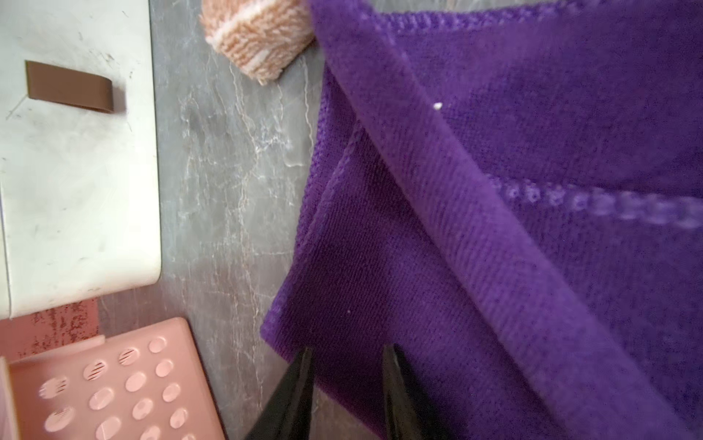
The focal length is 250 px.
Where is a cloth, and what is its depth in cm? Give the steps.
Position in the image: (260, 32)
Opposite edges: (207, 41), (311, 41)
Size in pixels = 311 - 207 = 104 px
Physical size: about 4.1 cm
Depth = focal length * physical size / size in pixels = 250 * 4.1 / 104 = 9.9 cm
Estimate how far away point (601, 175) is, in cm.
6.0
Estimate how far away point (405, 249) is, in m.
0.088
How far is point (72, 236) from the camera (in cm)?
16.3
